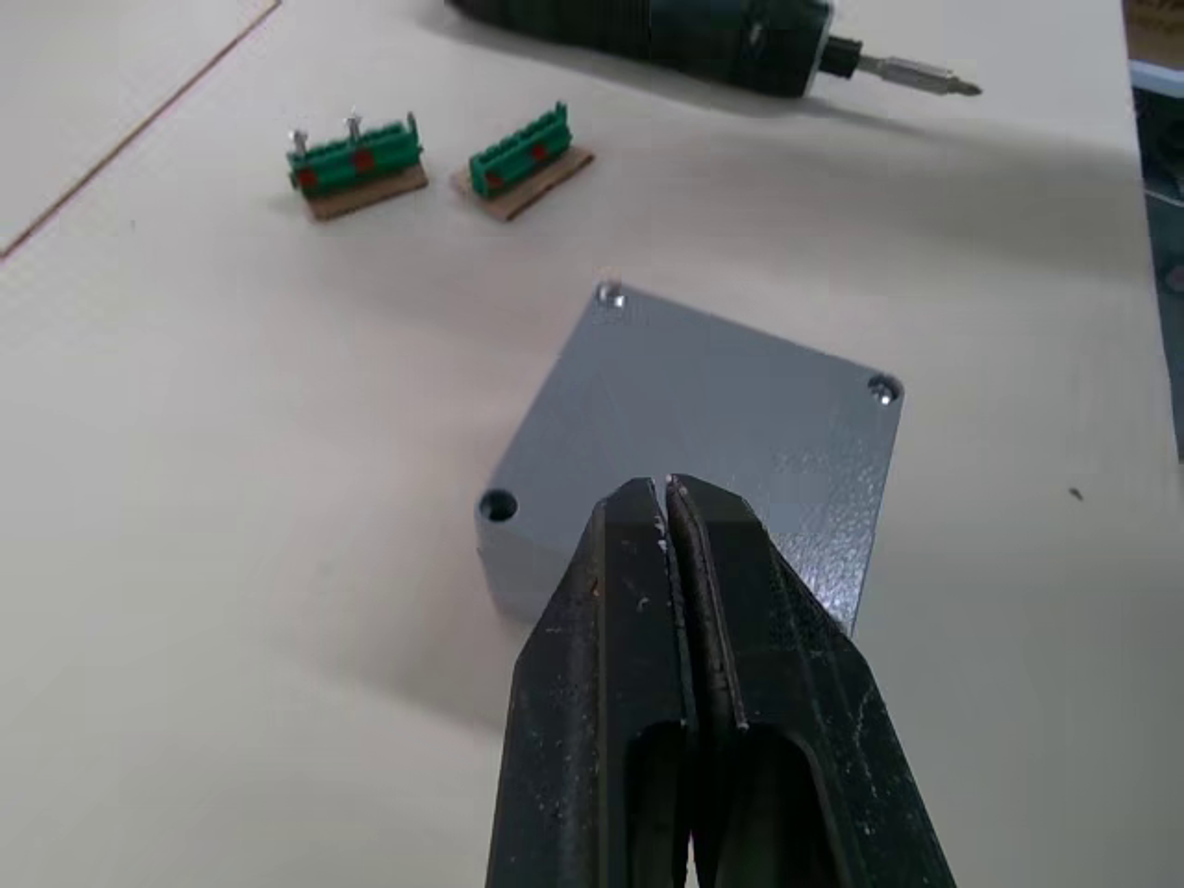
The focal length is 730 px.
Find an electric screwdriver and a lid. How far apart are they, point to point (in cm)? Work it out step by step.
Electric screwdriver: pixel (685, 28), depth ~ 30.4 cm
Lid: pixel (713, 435), depth ~ 15.7 cm
Difference across the image ~ 17.2 cm
Depth difference = 30.4 - 15.7 = 14.7 cm
Distance = sqrt(difference across the image**2 + depth difference**2) = sqrt(17.2**2 + 14.7**2) = 22.6 cm
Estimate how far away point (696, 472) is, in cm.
15.2
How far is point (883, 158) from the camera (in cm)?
30.5
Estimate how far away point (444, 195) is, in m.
0.28
